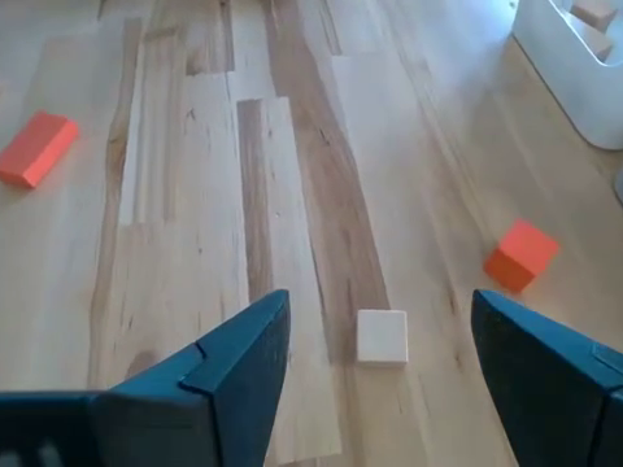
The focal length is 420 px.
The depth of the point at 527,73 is 37 cm.
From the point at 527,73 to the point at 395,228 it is 22 cm.
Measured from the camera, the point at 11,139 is 35 cm away.
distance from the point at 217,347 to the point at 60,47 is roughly 45 cm
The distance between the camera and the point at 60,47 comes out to 41 cm.
